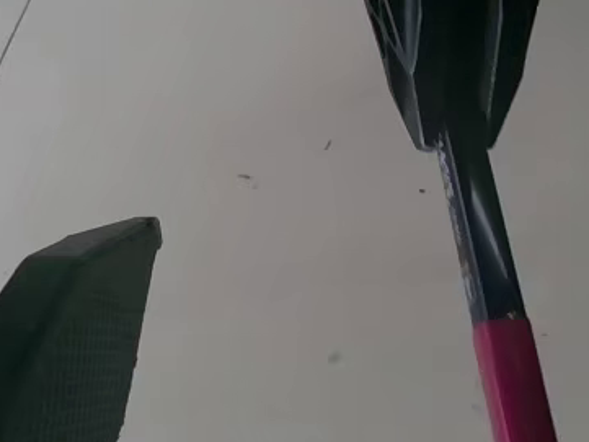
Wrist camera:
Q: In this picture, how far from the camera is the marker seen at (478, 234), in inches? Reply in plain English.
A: Depth: 4.7 inches.
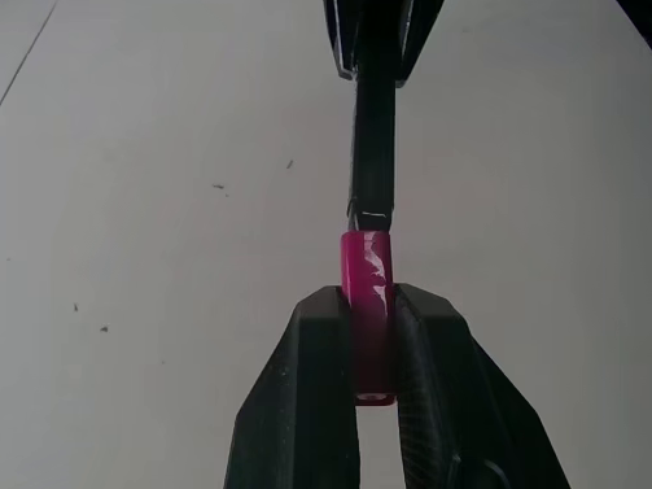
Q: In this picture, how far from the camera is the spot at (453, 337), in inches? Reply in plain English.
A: Depth: 2.9 inches.
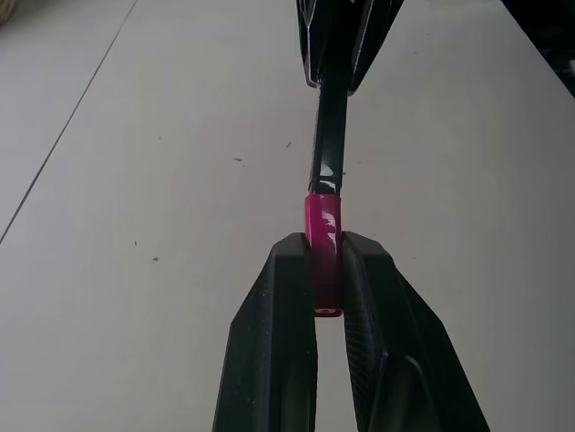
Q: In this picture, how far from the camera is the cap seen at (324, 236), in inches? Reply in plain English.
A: Depth: 3.7 inches.
